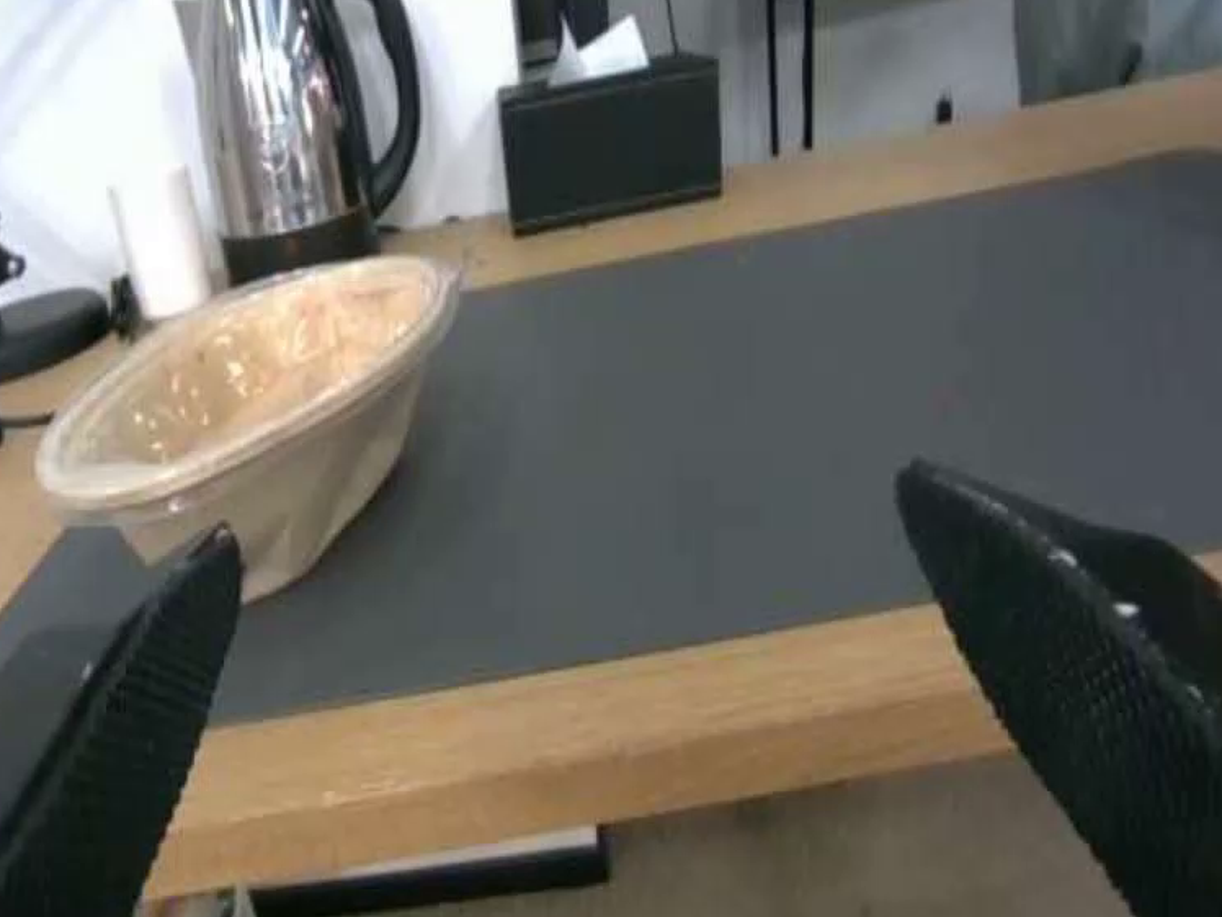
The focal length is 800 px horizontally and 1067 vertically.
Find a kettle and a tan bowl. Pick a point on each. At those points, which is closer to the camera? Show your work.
Kettle: at (299, 190), depth ≈ 71.1 cm
Tan bowl: at (239, 375), depth ≈ 40.1 cm
Compare the depths: 40.1 < 71.1
Closer to the camera: tan bowl
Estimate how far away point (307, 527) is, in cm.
31.3
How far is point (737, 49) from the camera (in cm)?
279.2
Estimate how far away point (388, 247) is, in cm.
81.9
